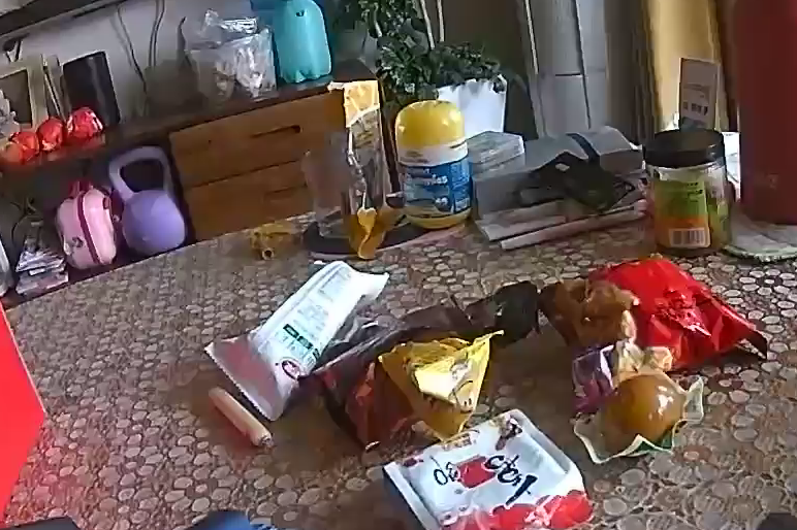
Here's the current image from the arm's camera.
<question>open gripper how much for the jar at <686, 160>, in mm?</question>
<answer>That'd be about 59 millimeters.</answer>
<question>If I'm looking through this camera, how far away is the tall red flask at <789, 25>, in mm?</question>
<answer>I'd estimate 525 millimeters.</answer>
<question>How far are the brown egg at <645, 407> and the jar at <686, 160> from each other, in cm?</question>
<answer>24.5 centimeters or so.</answer>
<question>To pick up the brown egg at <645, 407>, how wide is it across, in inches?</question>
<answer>Close to 1.8 inches.</answer>
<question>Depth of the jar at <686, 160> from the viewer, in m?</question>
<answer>Close to 0.535 meters.</answer>
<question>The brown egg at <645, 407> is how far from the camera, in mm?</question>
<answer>I'd say 362 millimeters.</answer>
